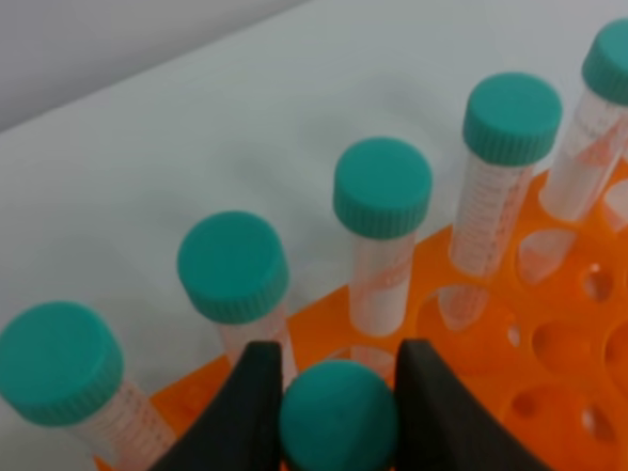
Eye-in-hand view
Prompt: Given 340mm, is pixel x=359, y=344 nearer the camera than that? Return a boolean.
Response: true

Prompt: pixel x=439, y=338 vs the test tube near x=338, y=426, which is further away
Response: pixel x=439, y=338

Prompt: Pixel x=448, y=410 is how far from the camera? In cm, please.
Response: 9.3cm

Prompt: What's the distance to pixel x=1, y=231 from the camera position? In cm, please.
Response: 27.5cm

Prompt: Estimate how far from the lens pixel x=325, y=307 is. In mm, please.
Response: 191mm

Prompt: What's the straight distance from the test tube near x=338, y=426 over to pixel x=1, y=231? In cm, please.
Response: 22.0cm

